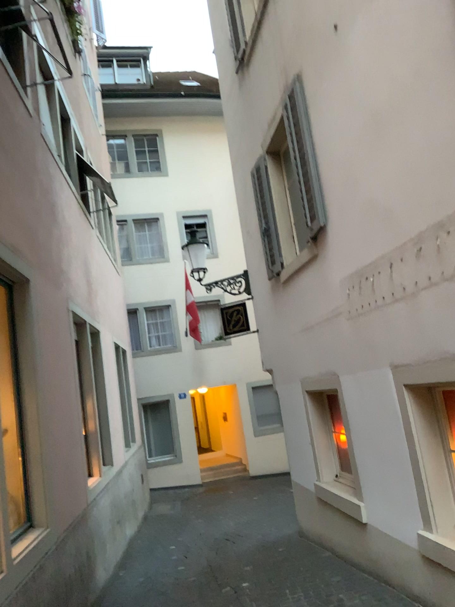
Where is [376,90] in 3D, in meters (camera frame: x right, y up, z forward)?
(1.04, 1.43, 3.51)

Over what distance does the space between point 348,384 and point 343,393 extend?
0.21 metres

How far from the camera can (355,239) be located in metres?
4.12

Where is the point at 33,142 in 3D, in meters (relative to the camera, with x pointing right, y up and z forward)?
(-1.88, 1.51, 4.93)

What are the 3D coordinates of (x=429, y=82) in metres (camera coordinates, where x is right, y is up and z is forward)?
(1.17, 1.23, 2.91)

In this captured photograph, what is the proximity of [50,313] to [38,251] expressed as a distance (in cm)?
59

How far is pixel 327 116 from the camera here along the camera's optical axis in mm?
4414

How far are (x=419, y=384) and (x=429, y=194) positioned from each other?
1309 millimetres

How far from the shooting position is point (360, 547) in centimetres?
472

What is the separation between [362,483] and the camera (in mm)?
4555

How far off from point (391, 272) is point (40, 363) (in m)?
2.98

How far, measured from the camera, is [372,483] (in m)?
4.38

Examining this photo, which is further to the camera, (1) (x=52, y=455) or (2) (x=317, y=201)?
(2) (x=317, y=201)

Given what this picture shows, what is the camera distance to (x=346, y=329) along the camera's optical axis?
449 cm

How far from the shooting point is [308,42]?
15.6 ft

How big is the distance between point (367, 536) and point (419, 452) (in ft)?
4.66

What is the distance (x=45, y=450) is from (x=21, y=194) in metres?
2.21

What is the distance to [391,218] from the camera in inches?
139

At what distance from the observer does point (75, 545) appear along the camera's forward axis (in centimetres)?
453
